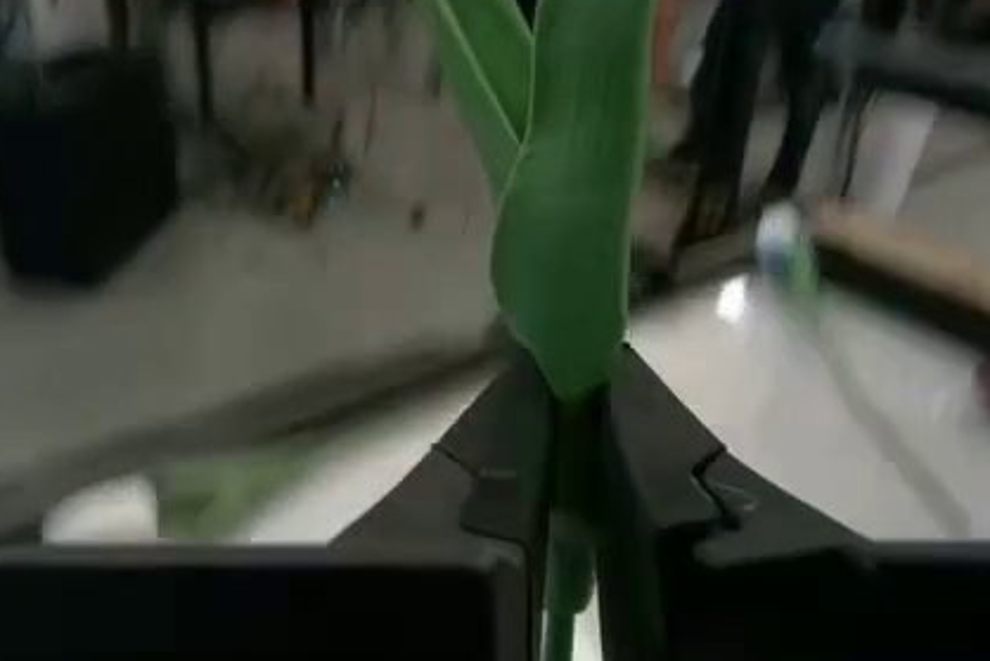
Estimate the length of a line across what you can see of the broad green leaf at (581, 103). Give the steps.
True size ~ 1.4 cm
Endpoints: (531, 97), (644, 111)
Apparent size = sqrt((644 - 531)**2 + (111 - 97)**2) = 114 px
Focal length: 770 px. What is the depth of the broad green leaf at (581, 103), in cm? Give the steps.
Depth = focal length * true size / apparent size = 770 * 1.4 / 114 = 9.5 cm
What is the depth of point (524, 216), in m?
0.095
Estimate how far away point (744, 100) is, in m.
2.463
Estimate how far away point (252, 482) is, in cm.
40.8
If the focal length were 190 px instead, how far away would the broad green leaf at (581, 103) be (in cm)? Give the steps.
Depth = focal length * true size / apparent size = 190 * 1.4 / 114 = 2.3 cm
